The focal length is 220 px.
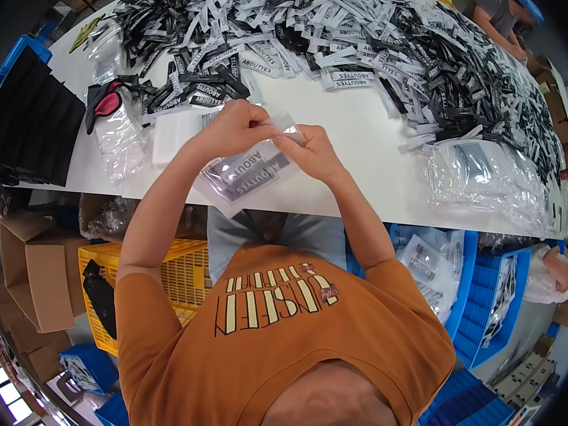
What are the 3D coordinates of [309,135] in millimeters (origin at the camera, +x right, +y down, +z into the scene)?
(36, -108, 291)

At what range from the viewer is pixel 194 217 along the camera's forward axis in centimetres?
111.6

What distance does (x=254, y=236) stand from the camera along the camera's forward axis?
636 mm

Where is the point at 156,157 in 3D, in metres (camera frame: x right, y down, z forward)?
(-0.297, -0.130, 0.438)

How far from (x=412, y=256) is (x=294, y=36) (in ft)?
2.322

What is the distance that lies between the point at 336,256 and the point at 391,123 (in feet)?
1.246

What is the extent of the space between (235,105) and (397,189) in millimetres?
392

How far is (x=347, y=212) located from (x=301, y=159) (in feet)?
0.388

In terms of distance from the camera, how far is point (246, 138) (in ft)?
0.848

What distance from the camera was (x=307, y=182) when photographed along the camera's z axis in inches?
17.15

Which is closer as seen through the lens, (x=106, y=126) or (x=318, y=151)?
(x=318, y=151)

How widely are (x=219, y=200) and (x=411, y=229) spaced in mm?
581

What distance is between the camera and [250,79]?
1.489ft

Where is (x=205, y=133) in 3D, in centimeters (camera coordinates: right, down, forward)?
(-9.5, -9.9, 24.4)

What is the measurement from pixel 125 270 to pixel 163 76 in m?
0.529

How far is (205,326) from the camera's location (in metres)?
0.210

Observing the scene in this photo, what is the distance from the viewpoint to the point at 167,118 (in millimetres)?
432

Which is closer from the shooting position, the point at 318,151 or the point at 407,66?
the point at 318,151

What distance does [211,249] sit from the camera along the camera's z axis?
0.624 metres

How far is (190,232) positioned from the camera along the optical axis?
1.123 meters
